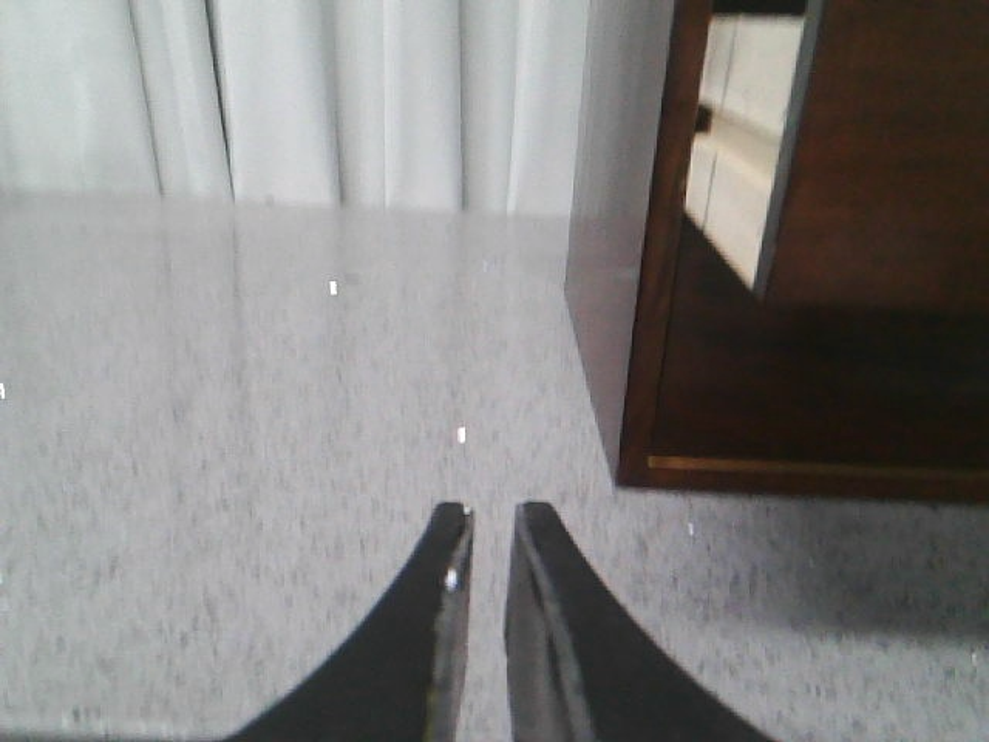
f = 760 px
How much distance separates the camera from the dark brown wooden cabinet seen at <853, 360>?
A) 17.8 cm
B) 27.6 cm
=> B) 27.6 cm
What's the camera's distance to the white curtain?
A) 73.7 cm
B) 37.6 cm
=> A) 73.7 cm
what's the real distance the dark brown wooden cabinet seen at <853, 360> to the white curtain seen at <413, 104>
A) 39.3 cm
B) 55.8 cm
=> B) 55.8 cm
